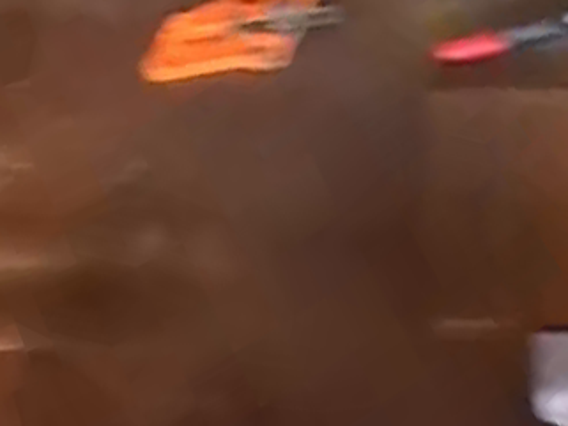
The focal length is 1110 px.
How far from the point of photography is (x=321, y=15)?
0.862 meters

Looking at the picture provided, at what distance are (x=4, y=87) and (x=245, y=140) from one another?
234 mm

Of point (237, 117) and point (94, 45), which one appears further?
point (94, 45)

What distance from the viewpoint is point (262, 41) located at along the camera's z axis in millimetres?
850

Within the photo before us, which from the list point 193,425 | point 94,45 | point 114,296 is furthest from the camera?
point 94,45

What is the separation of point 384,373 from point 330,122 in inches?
8.70

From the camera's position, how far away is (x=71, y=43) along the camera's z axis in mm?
977

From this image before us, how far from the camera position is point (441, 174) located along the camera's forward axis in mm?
755

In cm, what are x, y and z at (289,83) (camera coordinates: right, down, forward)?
(0.4, -9.7, 83.8)

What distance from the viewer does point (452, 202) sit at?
0.731 meters

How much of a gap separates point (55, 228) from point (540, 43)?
0.375m

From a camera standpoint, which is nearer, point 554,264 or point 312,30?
point 554,264

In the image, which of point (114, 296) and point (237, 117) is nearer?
point (114, 296)

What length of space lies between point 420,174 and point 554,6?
0.176 metres

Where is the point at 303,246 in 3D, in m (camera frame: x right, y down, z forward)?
(0.013, 0.023, 0.751)

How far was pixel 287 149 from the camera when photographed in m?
0.802

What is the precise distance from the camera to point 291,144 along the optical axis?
80.5cm

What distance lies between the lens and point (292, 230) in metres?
0.764

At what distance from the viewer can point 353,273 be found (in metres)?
0.723

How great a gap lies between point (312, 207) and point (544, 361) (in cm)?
21.7

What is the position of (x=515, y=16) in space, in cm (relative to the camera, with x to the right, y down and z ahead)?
(17.3, -14.6, 82.7)

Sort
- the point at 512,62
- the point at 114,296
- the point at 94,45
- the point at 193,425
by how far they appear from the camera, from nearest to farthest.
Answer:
the point at 193,425 → the point at 114,296 → the point at 512,62 → the point at 94,45

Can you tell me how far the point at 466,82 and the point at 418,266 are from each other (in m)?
0.178
